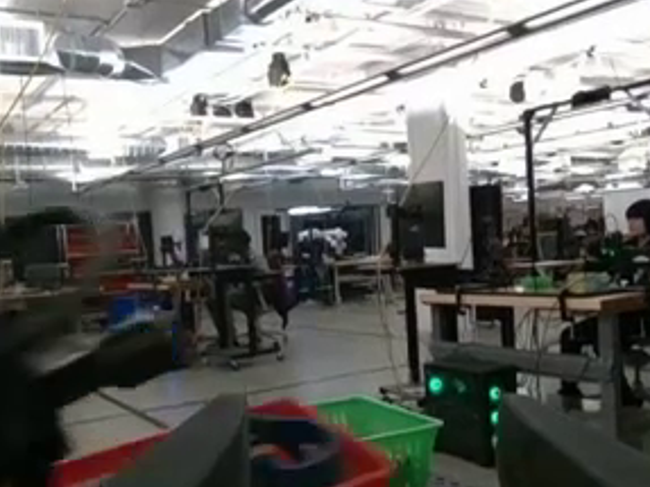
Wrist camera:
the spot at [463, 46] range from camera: 5694 millimeters.
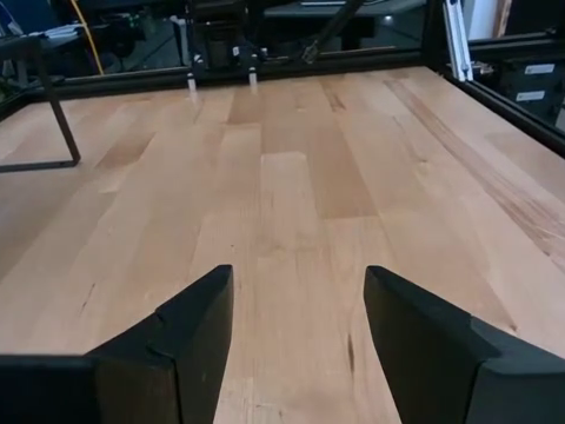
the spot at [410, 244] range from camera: 267 millimeters.
